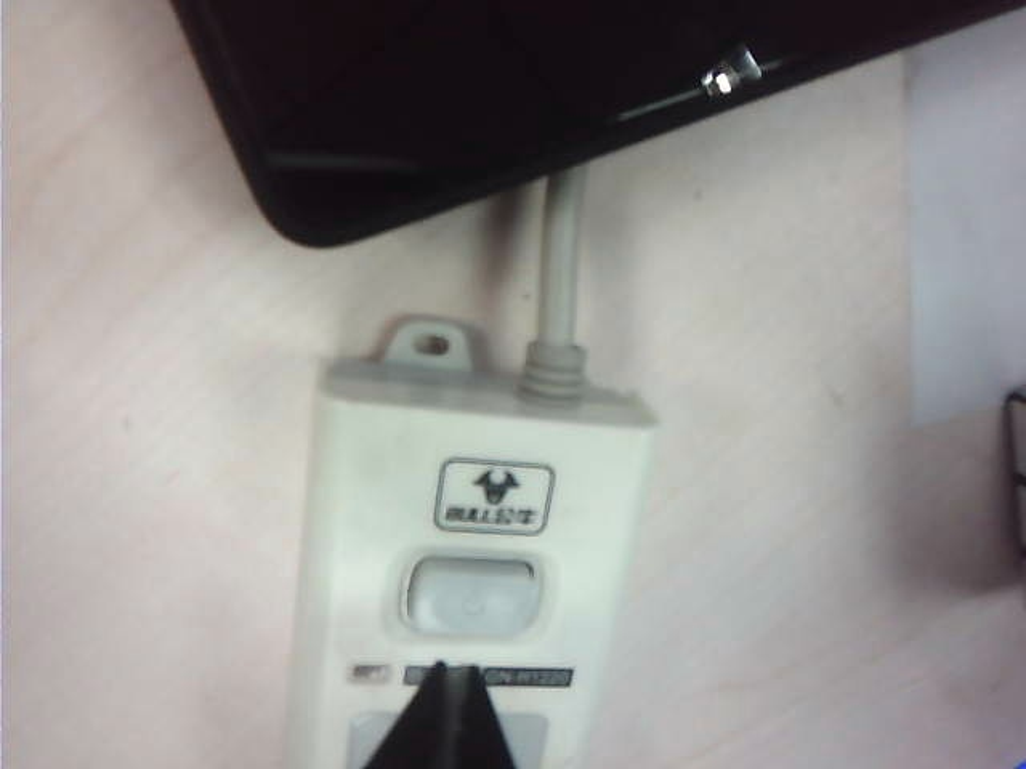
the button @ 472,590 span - 2 cm.
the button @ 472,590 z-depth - 12 cm.
